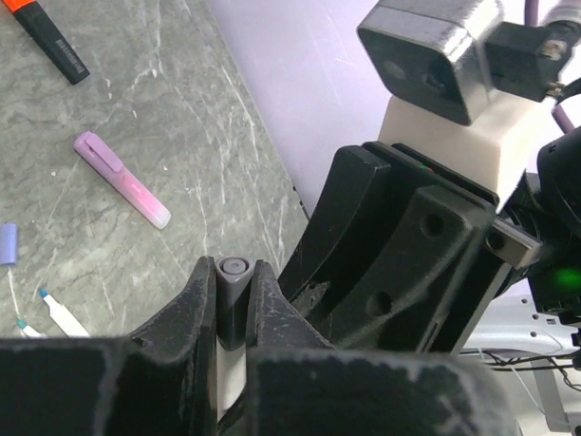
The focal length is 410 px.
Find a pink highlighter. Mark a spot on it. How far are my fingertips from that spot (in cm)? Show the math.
Where the fingertips would meet: pixel (241, 269), depth ≈ 14.9 cm
Pink highlighter: pixel (92, 147), depth ≈ 36.9 cm
Ahead = object depth − fingertip depth = 36.9 − 14.9 = 22.0 cm
Right of the fingertips ≈ -14.3 cm
Down from the fingertips ≈ -8.4 cm
Straight-line distance = √(ahead² + right² + down²) = √(22.0² + (-14.3)² + (-8.4)²) = 27.6 cm
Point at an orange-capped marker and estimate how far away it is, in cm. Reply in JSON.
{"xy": [45, 38], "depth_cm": 36.4}
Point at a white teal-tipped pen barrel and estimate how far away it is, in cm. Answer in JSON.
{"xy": [62, 315], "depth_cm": 32.0}
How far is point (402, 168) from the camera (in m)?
0.154
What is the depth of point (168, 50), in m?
0.524
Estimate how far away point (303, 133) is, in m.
0.715
